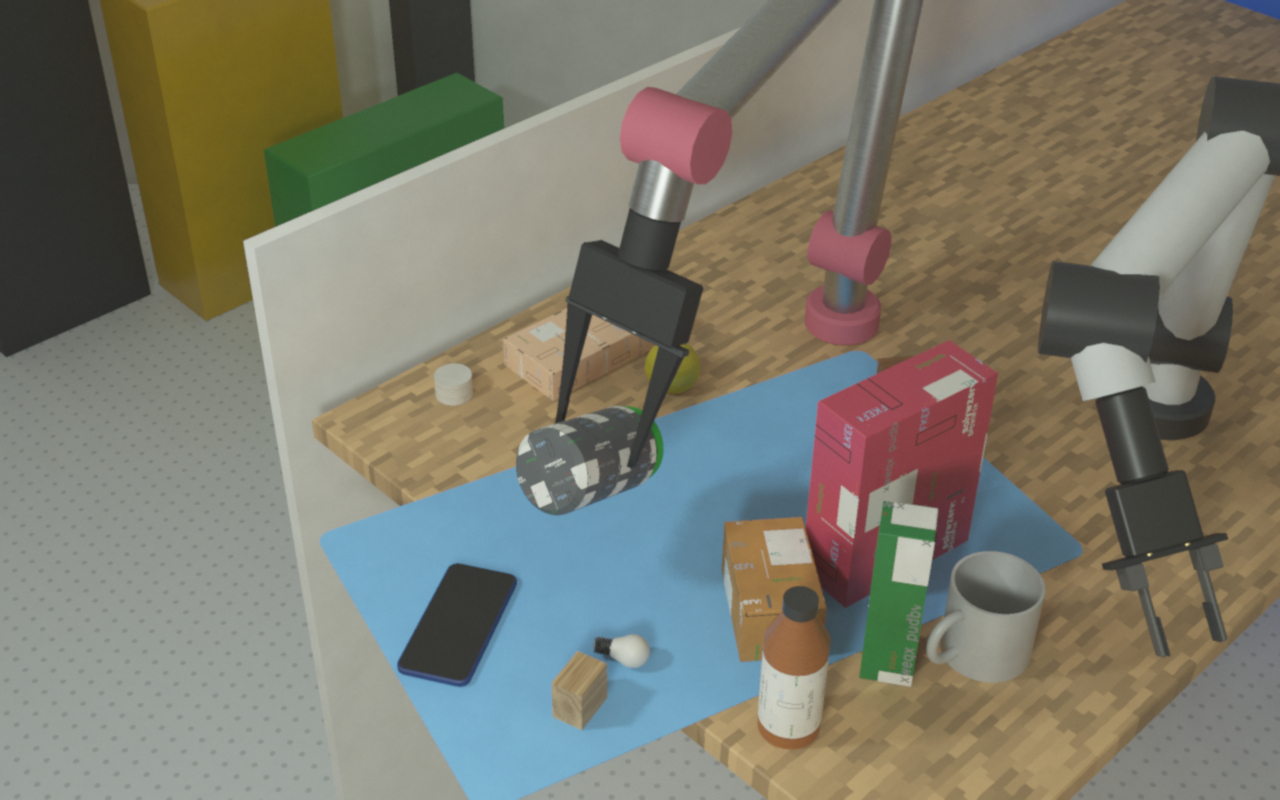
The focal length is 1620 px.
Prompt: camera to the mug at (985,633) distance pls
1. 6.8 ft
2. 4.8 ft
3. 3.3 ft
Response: 2.

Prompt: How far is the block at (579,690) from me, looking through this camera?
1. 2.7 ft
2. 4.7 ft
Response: 2.

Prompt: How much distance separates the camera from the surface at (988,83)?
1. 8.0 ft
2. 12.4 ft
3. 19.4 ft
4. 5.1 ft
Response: 1.

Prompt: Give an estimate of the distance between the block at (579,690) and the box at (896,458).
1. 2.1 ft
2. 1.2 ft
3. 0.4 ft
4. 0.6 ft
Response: 2.

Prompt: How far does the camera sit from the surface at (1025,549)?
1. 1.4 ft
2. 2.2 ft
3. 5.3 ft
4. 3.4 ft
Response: 3.

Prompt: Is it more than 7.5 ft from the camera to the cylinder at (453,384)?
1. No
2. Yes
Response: 1.

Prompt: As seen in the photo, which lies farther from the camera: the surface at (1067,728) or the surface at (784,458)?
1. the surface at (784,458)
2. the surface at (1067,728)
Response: 1.

